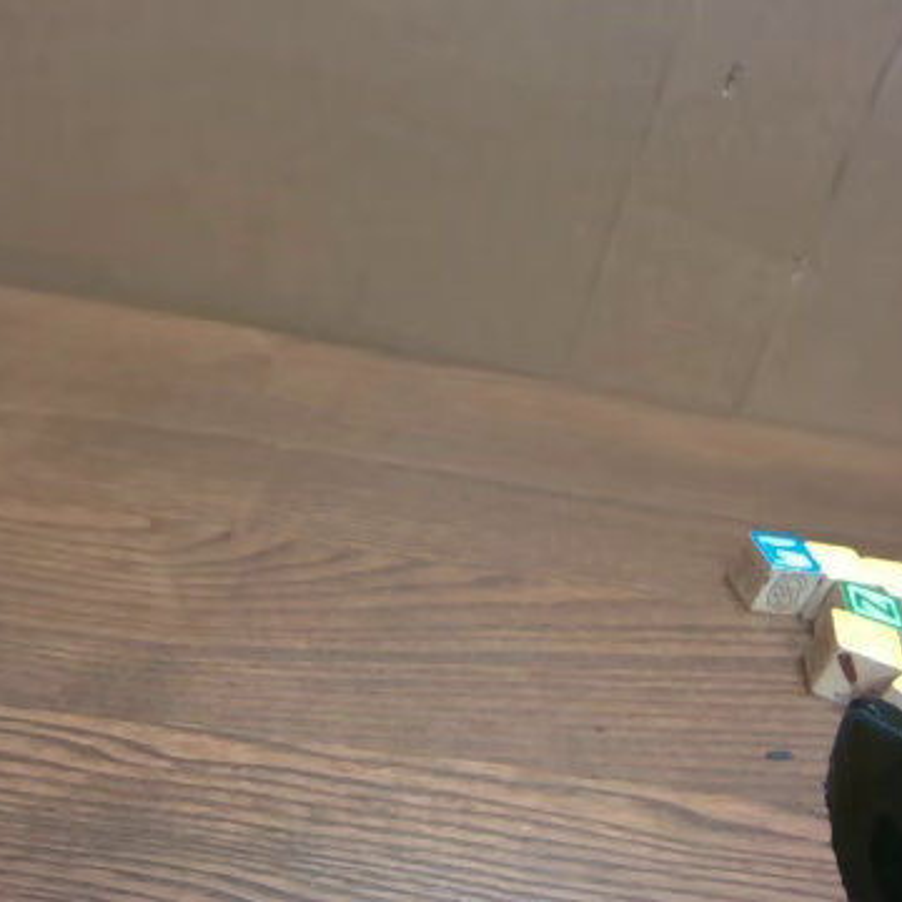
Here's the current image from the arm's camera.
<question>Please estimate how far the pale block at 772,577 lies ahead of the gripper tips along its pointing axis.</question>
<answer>Estimated 27.1 centimetres.</answer>
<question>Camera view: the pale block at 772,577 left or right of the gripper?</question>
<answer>The pale block at 772,577? right.</answer>
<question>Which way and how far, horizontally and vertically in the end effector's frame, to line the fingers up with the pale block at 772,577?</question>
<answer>You'd move 19.2 centimetres to the right and 16.5 centimetres down.</answer>
